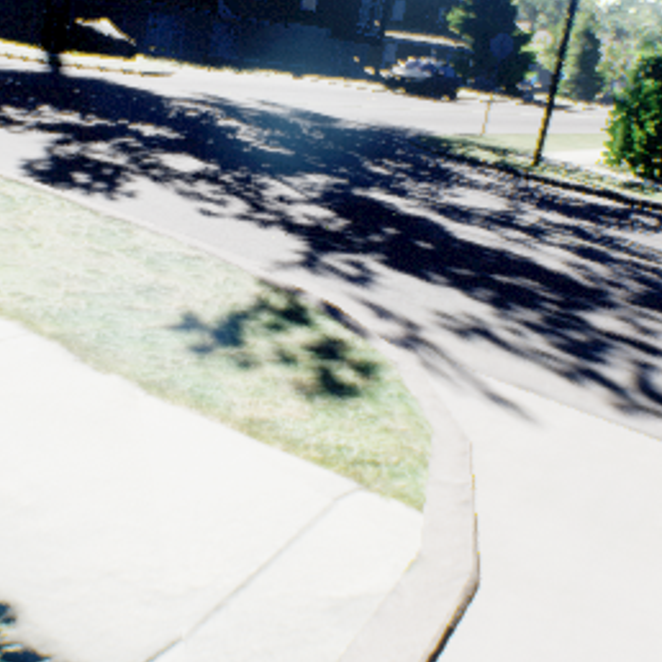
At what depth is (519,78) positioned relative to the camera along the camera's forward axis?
60389 mm

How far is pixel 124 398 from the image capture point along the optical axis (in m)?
3.24

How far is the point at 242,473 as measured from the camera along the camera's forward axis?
293 centimetres

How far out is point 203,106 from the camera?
15689 mm

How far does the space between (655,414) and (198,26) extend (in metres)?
42.0

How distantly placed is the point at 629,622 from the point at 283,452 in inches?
46.7

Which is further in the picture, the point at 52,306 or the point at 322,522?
the point at 52,306

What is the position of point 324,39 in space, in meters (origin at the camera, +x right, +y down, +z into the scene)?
(-0.40, -16.19, 43.78)

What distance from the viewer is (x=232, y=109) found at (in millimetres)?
16146

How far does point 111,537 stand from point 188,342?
1.56 meters

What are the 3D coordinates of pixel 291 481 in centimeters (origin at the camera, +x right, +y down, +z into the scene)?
(-15, 49, 295)

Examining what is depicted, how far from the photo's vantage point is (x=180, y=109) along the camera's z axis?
14521mm

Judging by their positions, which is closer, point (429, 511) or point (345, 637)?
point (345, 637)

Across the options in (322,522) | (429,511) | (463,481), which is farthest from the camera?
(463,481)

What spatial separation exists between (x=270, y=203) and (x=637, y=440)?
4.58 m

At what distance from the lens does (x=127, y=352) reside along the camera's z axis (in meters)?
3.65

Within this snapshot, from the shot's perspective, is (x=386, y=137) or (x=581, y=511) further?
(x=386, y=137)

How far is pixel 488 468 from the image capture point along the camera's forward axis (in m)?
3.47

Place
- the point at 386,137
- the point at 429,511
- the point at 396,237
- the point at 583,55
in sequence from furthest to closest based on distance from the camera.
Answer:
the point at 583,55, the point at 386,137, the point at 396,237, the point at 429,511

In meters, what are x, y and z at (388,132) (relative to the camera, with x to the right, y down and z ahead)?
(1.17, -4.25, 17.15)

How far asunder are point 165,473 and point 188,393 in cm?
62

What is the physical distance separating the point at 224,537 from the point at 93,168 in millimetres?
6248

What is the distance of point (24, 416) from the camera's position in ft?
9.65
